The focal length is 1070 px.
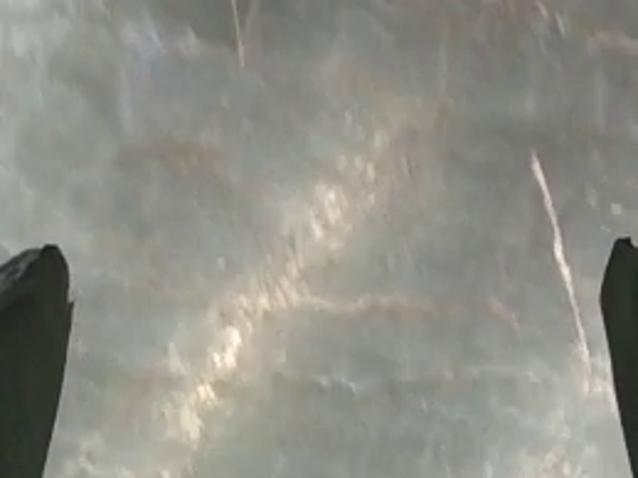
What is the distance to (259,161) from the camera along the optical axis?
0.250 meters

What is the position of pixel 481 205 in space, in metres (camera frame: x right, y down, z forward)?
(0.040, -0.009, 0.261)

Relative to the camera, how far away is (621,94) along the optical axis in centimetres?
25.4

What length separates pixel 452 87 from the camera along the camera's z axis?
0.248 m

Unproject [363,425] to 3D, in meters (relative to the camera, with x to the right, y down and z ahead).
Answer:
(0.012, 0.048, 0.282)

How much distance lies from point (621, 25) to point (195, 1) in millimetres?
100

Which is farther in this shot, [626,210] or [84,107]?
[626,210]

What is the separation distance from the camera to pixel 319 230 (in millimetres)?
259

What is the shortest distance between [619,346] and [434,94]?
0.117 metres

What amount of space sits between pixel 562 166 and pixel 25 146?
12.8 centimetres

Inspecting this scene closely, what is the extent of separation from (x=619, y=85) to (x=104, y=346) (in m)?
0.140

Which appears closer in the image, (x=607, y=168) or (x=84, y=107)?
(x=84, y=107)

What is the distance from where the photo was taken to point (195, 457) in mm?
279

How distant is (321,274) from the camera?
0.864ft

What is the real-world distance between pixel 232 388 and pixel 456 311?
60mm

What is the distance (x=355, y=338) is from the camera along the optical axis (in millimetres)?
272

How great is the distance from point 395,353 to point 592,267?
55 millimetres

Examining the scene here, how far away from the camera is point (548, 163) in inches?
10.21

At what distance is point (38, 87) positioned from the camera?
23.6 cm

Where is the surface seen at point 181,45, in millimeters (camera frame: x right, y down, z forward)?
(-31, -44, 237)

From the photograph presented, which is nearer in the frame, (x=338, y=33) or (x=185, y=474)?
(x=338, y=33)
